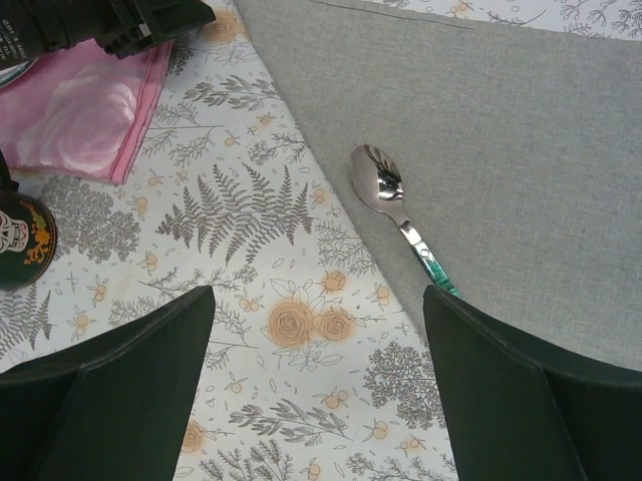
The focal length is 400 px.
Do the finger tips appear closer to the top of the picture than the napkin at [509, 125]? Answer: No
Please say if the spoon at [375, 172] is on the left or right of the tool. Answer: Right
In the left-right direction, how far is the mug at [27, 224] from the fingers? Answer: 28.1 cm to the left
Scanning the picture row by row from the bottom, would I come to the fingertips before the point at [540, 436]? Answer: No
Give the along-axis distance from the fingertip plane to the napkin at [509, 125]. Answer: 22.9 cm
